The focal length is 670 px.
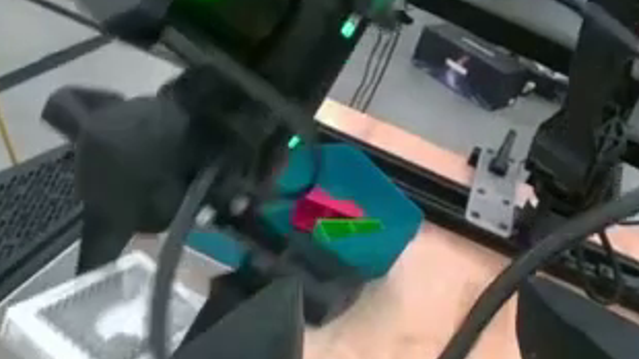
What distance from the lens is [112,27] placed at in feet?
0.78

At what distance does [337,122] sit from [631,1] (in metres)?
0.40

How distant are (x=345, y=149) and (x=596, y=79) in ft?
0.76

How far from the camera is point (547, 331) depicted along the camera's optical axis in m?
0.09

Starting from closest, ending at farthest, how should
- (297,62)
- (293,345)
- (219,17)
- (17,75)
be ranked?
(293,345)
(219,17)
(297,62)
(17,75)

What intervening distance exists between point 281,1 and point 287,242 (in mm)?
112

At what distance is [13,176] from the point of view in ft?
3.27

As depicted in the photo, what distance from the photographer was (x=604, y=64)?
0.55 m

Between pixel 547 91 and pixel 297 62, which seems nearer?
pixel 297 62

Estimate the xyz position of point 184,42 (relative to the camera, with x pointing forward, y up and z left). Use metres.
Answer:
(0.255, 0.052, 0.051)

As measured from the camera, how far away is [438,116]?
3123 millimetres

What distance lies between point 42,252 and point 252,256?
9.45 inches

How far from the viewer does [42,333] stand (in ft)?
1.01

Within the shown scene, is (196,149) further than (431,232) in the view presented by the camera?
No

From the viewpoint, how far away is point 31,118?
85.40 inches

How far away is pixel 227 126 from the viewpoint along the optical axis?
11.32 inches

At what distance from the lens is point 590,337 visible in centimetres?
7.9

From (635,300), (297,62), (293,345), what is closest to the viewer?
(293,345)

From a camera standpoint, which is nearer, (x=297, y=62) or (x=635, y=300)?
(x=297, y=62)

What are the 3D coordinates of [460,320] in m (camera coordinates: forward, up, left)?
(0.585, -0.125, -0.125)

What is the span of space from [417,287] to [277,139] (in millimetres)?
344

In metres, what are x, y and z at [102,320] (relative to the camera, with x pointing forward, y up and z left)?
(0.331, -0.069, 0.106)

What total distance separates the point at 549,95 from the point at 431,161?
282.3 centimetres
